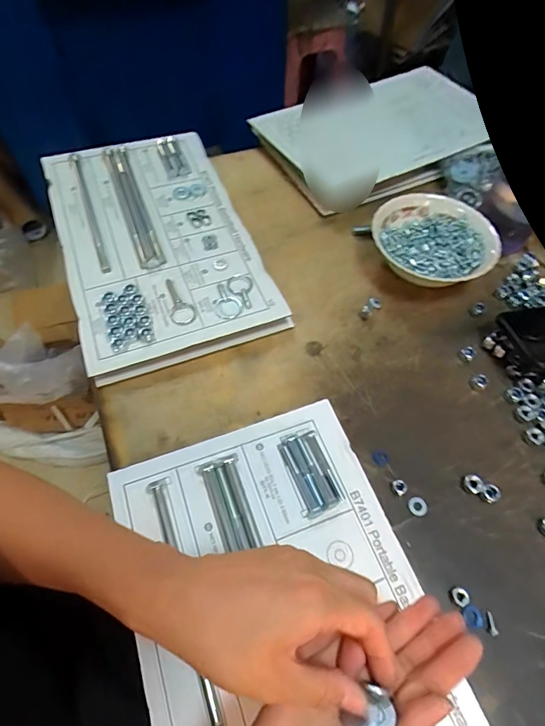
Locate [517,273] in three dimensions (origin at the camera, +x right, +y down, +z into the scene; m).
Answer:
(0.315, -0.115, 0.538)

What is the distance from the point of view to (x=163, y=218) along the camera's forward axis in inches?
21.73

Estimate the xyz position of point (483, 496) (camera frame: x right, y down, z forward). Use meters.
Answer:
(0.196, 0.124, 0.388)

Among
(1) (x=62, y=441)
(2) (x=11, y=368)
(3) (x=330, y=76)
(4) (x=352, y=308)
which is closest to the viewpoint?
(4) (x=352, y=308)

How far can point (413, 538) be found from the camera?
1.221 feet

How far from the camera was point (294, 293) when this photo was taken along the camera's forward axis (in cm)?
51.6

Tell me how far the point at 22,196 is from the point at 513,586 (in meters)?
2.179

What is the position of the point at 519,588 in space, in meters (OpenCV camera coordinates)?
(0.208, 0.190, 0.353)

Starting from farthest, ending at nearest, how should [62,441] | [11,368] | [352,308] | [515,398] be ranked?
[62,441] > [11,368] > [352,308] > [515,398]

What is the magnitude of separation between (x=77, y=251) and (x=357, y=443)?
0.407m

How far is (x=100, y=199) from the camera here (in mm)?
567

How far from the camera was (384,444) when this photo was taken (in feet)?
1.365

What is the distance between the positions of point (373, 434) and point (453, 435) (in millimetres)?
83

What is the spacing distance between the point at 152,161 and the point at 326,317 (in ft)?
1.174

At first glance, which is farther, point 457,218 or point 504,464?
point 457,218

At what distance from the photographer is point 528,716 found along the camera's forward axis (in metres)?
0.307

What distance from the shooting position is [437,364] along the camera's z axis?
471mm

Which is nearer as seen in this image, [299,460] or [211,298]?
[299,460]

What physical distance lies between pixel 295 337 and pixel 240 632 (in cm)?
31.7

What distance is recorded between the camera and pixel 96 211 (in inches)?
21.94

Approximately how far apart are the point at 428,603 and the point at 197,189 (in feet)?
1.798

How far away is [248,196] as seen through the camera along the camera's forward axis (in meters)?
0.606

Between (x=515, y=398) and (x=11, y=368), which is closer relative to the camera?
(x=515, y=398)
